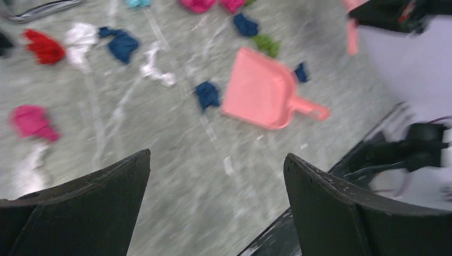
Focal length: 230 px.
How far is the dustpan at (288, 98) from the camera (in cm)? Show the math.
Physical span ≈ 20.5 cm
Edges: (230, 79), (329, 112)
Apparent span = √((329 - 230)² + (112 - 79)²) = 104 px
Depth = focal length · physical span / apparent span = 230 · 20.5 / 104 = 45.3 cm
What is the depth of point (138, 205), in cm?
13.1
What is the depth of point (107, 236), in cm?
9.9
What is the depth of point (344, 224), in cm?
7.0
